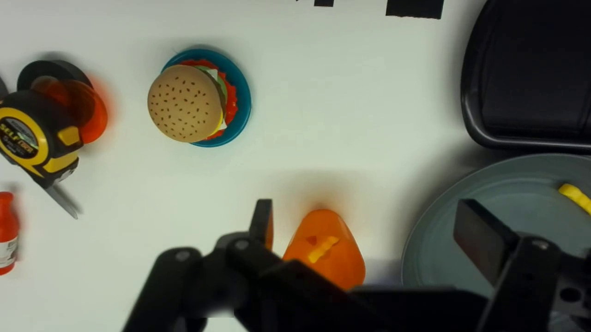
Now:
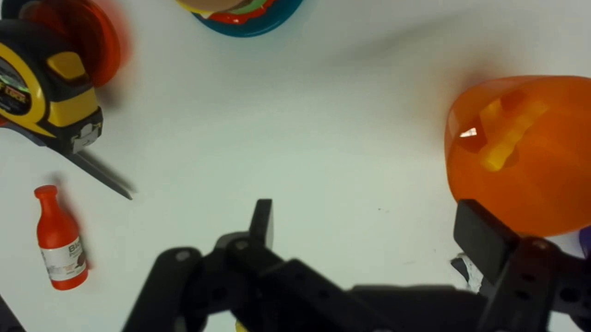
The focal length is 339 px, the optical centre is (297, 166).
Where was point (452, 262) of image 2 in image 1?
hidden
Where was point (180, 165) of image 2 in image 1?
[124, 204]
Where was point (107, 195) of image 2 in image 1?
[55, 210]
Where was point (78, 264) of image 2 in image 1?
[11, 257]
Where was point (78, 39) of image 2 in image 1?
[77, 112]
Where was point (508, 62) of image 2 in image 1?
[337, 202]
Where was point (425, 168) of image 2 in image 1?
[285, 246]
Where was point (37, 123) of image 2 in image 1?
[33, 166]
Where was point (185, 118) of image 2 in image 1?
[138, 176]
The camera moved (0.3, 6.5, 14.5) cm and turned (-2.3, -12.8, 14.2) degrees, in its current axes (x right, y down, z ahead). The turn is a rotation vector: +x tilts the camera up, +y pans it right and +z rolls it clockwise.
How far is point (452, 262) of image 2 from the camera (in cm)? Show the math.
Same point in image 1: hidden, so can't triangulate
Depth ≈ 26.8 cm
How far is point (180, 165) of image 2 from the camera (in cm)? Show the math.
Same point in image 1: (124, 204)
Lens distortion: small
Corrected for the turn = (124, 204) rotated by (2.3, 12.8, -14.2) degrees = (222, 217)
Shift in y = 217 - 165 = 52 px
Pixels from centre = 217 - 166 = 51 px
Depth = (focal length · move down - pixels from centre · move ahead) / shift = (339 · 6.5 - 51 · 14.5) / 52 = (2203.5 - 739.5) / 52 = 1464 / 52 = 28.2 cm
